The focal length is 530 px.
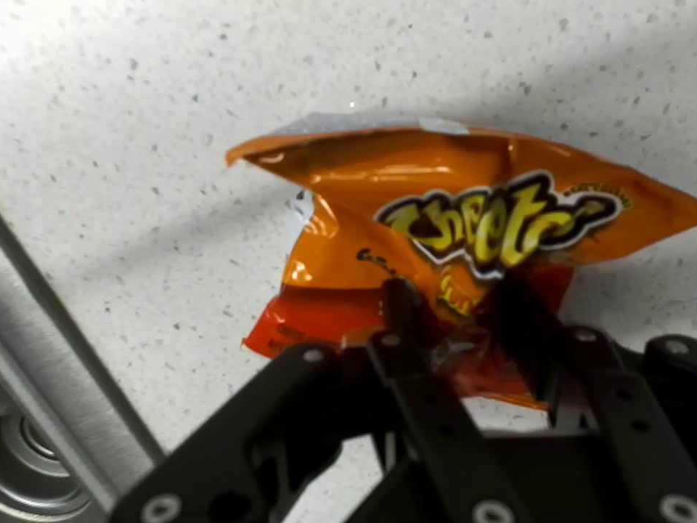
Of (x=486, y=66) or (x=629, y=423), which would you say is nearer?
(x=629, y=423)

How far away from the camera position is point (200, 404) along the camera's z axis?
0.726 ft

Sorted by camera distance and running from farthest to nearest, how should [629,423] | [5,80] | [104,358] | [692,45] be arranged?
[104,358], [5,80], [692,45], [629,423]

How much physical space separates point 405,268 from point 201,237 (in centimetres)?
8.0

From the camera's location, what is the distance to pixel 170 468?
0.09m

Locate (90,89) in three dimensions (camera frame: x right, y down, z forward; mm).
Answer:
(-84, -56, 175)

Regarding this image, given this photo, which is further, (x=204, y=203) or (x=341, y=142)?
(x=204, y=203)

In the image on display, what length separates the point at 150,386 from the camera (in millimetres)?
220

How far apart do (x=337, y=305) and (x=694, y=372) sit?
9.3 cm

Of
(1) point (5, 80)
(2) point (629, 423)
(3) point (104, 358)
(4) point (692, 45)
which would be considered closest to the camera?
(2) point (629, 423)

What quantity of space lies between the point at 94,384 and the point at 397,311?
145mm

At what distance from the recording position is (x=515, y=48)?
15.9 centimetres

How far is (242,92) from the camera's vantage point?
0.17 metres

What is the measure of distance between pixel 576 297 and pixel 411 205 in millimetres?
88

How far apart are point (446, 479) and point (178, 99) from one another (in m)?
0.15

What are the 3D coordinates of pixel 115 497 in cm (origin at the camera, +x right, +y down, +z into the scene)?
(-10.6, 10.7, 24.4)

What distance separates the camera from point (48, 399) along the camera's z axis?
0.740 feet

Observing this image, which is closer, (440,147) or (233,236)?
(440,147)

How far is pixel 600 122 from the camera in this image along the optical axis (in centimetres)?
16.6

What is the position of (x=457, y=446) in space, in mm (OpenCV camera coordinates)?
(17, 29, 82)

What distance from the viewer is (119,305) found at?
20.6 cm

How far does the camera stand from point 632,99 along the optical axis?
0.16 metres

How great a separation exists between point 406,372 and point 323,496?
154 mm
